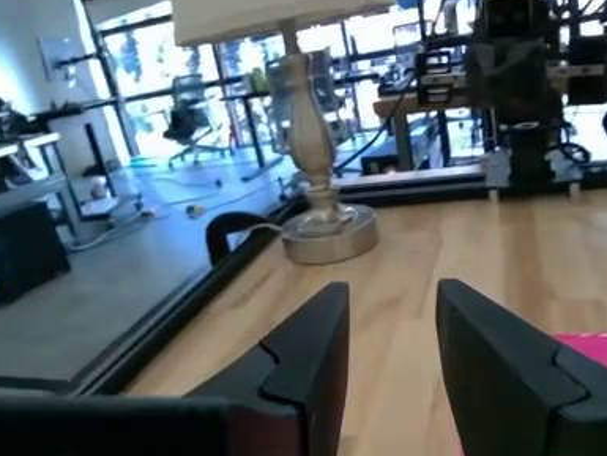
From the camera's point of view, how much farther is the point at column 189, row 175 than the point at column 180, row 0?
421.4 cm

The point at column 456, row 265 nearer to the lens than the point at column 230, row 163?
Yes

